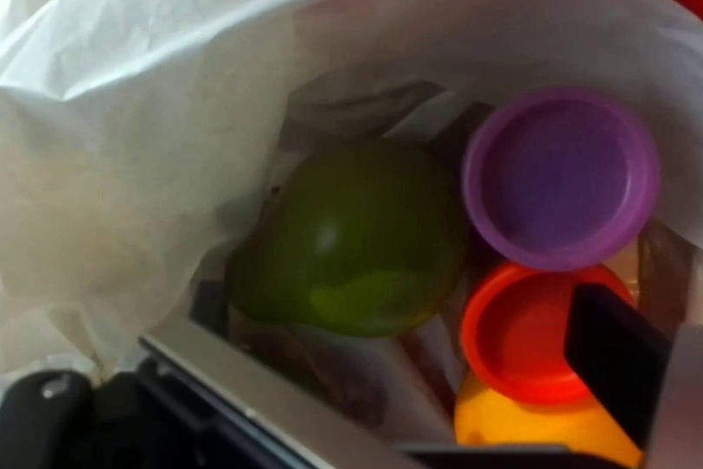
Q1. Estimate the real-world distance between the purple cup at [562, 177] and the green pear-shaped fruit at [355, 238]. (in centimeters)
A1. approximately 5.8 cm

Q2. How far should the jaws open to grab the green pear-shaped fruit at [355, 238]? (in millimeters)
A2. approximately 65 mm

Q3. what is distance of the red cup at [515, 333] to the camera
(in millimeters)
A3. approximately 198 mm

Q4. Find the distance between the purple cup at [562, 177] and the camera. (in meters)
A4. approximately 0.173 m

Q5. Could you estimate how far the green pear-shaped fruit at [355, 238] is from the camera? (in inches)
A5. approximately 7.1 in

